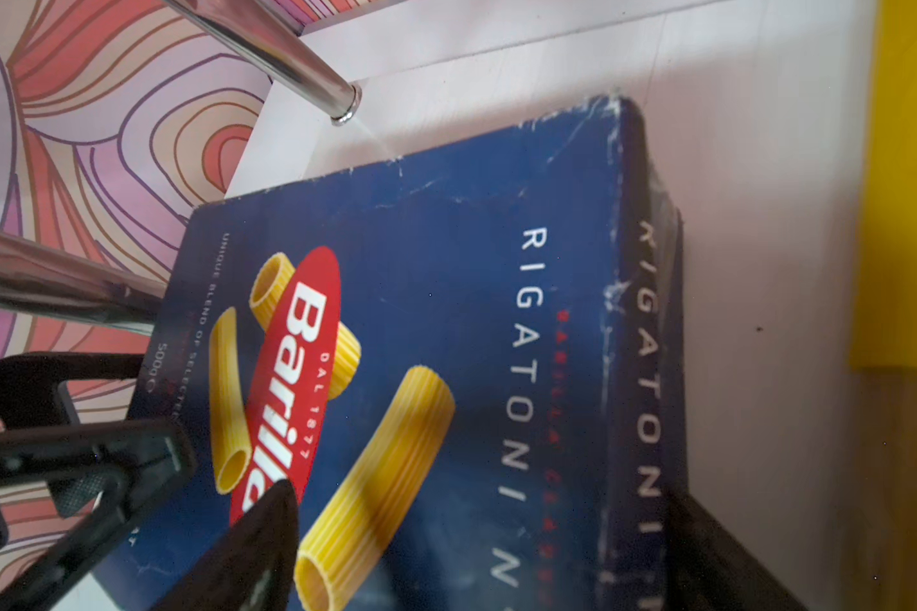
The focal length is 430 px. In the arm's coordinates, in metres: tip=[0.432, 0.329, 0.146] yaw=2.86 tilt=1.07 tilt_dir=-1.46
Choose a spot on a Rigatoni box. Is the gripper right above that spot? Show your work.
Rigatoni box: at (415, 348)
Going straight down, the gripper lands at: (460, 502)
Gap right in the picture ~ -0.008 m
Gap up in the picture ~ 0.032 m
Picture right, in the arm's axes = (cos(yaw), sin(yaw)) = (cos(2.86), sin(2.86)) = (-0.961, 0.278)
Picture up, in the arm's axes = (-sin(yaw), cos(yaw)) = (-0.278, -0.961)
Move = gap right * picture right + gap up * picture up = -0.008 * (-0.961, 0.278) + 0.032 * (-0.278, -0.961) = (-0.001, -0.033) m
New position = tip + move = (0.432, 0.329) + (-0.001, -0.033) = (0.431, 0.296) m
Length of the move = sqrt((-0.001)**2 + (-0.033)**2) = 0.033 m
Lined up (within 0.02 m)? 0.033 >= 0.02, so no
